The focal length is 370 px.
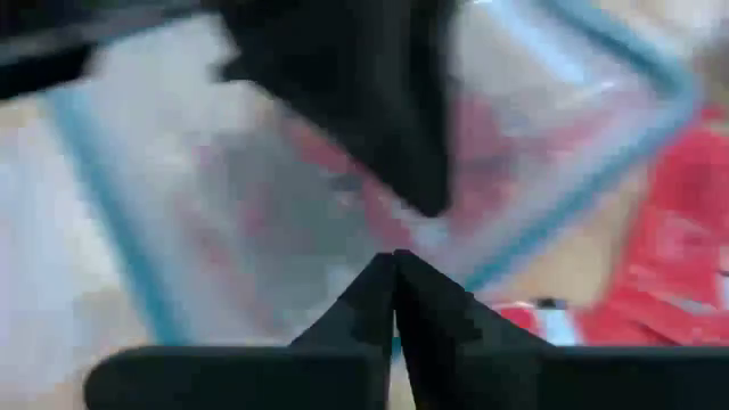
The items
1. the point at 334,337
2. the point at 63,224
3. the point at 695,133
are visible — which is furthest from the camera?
the point at 695,133

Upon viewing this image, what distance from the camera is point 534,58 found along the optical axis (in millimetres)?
272

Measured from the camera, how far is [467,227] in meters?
0.20

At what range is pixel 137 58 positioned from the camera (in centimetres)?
24.1

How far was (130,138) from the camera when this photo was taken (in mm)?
212

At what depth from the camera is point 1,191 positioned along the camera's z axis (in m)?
0.19

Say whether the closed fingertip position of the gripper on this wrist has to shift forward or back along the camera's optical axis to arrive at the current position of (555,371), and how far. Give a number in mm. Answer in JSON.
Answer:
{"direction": "back", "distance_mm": 74}

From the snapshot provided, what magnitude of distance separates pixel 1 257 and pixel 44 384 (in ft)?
0.22

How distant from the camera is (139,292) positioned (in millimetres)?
173

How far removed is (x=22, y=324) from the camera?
16.3 centimetres

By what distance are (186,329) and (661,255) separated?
9.88 inches

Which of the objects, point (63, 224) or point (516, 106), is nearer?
point (63, 224)

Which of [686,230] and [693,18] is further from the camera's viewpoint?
[693,18]

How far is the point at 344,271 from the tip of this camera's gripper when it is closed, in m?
0.08

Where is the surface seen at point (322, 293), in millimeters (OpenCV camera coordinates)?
(-20, 42, 180)

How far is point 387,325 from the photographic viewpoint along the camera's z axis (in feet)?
0.21

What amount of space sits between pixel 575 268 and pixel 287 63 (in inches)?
7.08

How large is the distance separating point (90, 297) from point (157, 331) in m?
0.04

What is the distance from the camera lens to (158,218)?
19.1 cm

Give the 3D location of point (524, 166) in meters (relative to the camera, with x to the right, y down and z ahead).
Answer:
(0.098, -0.024, 0.225)

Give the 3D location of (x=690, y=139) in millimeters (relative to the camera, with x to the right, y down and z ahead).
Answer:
(219, -45, 246)

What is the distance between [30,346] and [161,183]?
91mm

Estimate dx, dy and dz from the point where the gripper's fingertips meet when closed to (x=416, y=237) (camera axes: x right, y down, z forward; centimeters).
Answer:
(1.7, -0.2, 8.8)

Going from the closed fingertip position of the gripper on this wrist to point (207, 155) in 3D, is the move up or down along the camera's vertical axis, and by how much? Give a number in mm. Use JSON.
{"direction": "up", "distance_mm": 48}

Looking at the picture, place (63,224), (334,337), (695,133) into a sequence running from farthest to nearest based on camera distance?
(695,133) > (63,224) > (334,337)

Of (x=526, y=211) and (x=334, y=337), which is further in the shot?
(x=526, y=211)
